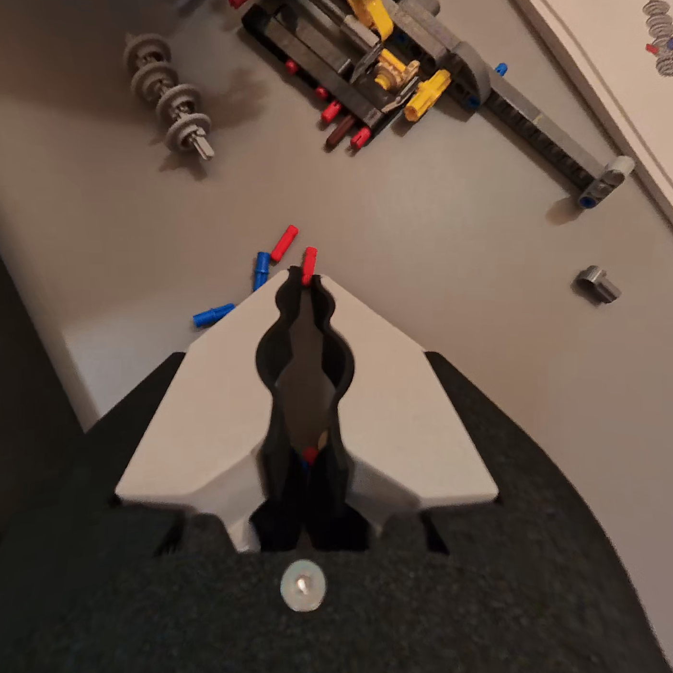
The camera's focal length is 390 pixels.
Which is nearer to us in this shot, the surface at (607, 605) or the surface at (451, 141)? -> the surface at (607, 605)
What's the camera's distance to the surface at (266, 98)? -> It's 15.2 cm away.
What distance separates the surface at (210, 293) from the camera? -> Approximately 14.6 cm.
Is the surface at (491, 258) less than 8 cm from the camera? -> nope
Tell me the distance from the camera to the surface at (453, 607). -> It's 5.0 cm away.
